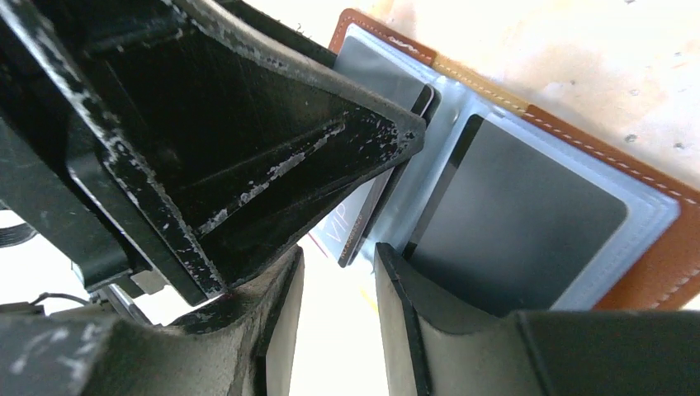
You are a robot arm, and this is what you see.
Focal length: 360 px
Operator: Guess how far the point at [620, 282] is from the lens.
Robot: ~9.0 cm
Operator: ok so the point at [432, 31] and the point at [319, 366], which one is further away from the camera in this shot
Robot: the point at [319, 366]
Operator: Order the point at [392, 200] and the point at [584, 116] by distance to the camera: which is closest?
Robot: the point at [584, 116]
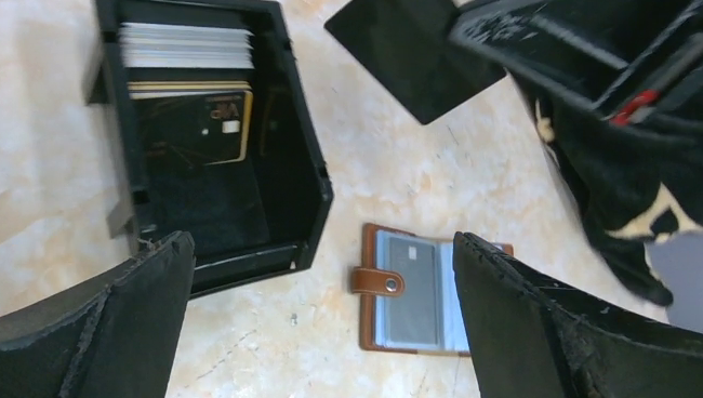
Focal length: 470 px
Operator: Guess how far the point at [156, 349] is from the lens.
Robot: ~11.3 cm
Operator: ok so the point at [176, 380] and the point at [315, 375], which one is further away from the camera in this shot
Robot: the point at [315, 375]
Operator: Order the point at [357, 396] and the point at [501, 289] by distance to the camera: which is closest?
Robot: the point at [501, 289]
